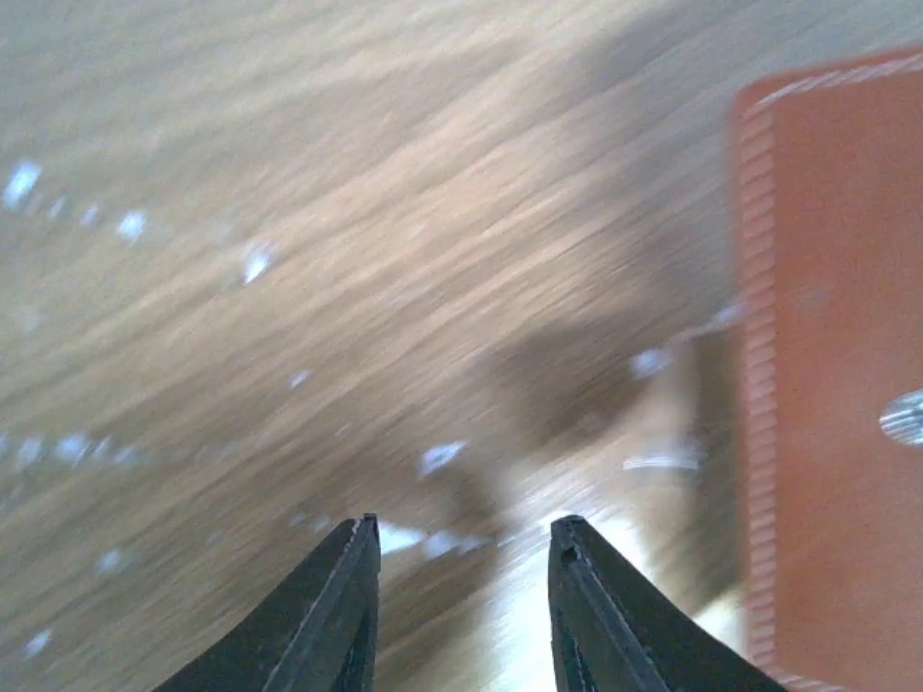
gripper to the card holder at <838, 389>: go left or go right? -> right
